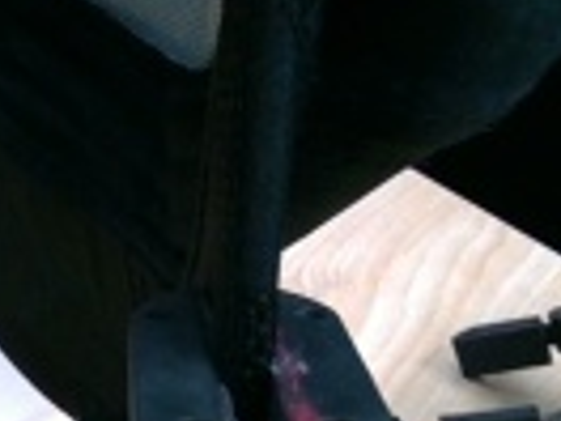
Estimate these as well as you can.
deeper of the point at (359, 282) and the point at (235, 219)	point at (359, 282)
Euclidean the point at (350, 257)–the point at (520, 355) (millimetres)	105
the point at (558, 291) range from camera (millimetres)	546
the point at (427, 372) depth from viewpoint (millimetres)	439
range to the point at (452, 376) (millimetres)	444
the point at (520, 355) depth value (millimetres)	437
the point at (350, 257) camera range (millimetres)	501
